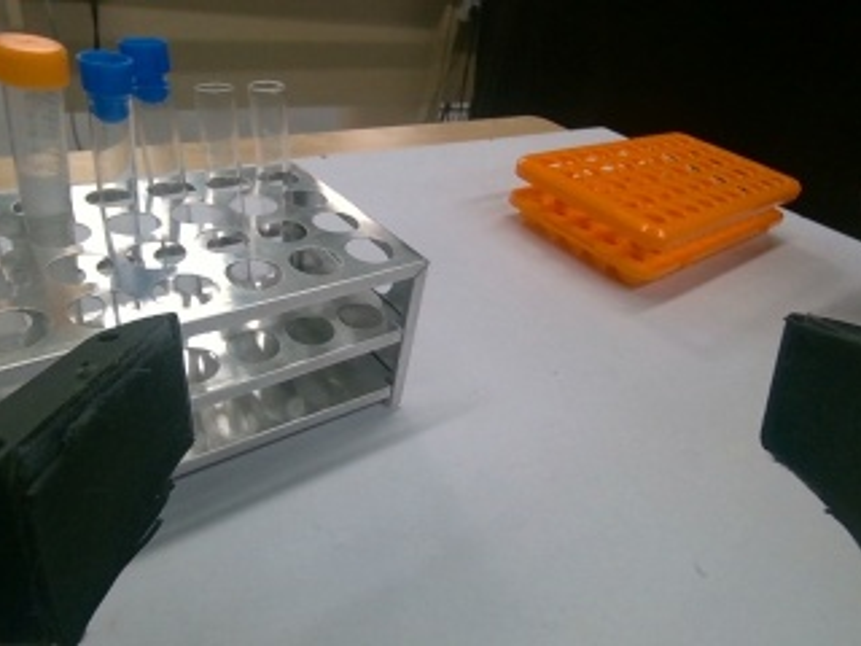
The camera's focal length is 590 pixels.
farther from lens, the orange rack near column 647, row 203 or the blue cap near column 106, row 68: The orange rack.
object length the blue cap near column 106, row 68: 2.1 cm.
